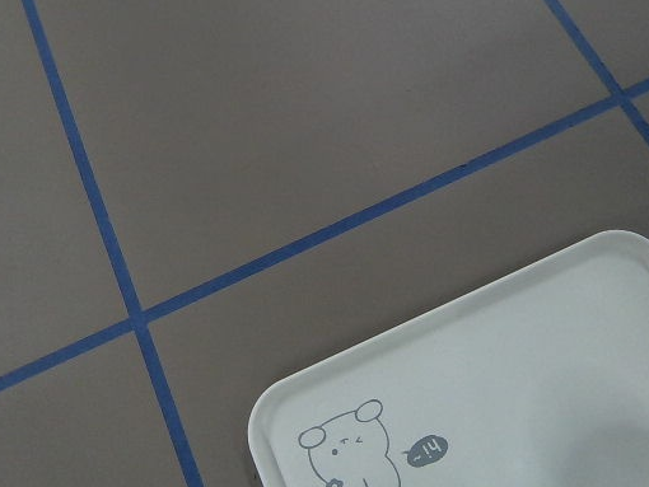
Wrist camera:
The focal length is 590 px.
depth from camera for the point at (433, 314)
A: 82 cm
B: 41 cm
C: 20 cm
D: 165 cm
B
depth from camera for the point at (0, 477)
A: 10 cm
B: 41 cm
C: 21 cm
B
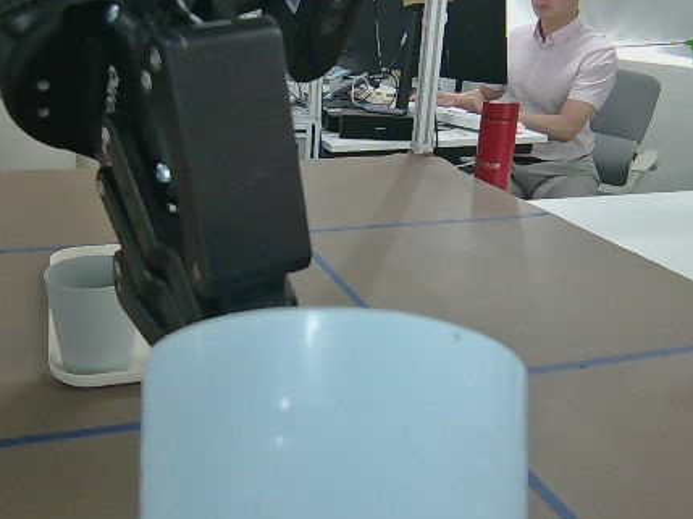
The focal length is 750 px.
depth from camera for the point at (503, 222)
A: 175 cm
B: 65 cm
C: 286 cm
D: 107 cm
D
depth from camera for the point at (365, 424)
A: 13 cm
B: 24 cm
A
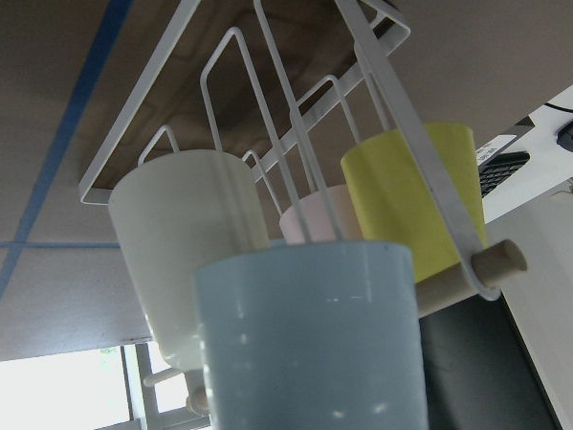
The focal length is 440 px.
depth from camera for the point at (253, 36)
A: 18 cm
B: 25 cm
C: 36 cm
D: 51 cm
B
depth from camera for the point at (298, 260)
A: 18 cm
B: 28 cm
C: 12 cm
D: 43 cm
C
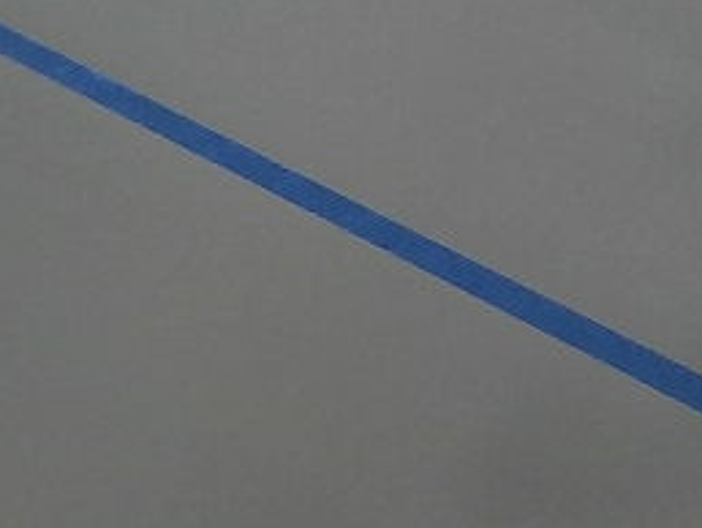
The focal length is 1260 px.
depth from camera for the point at (31, 472)
A: 10 cm
B: 26 cm
C: 16 cm
D: 40 cm
D
depth from camera for the point at (118, 83)
A: 45 cm
B: 5 cm
C: 10 cm
D: 21 cm
A
